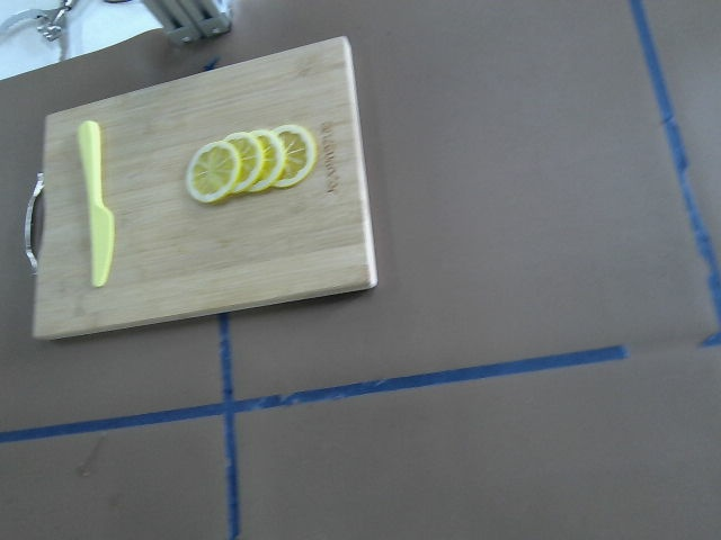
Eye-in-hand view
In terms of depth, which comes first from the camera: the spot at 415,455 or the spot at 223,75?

spot at 415,455

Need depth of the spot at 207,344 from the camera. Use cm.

44.7

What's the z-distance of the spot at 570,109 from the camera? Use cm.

45.9

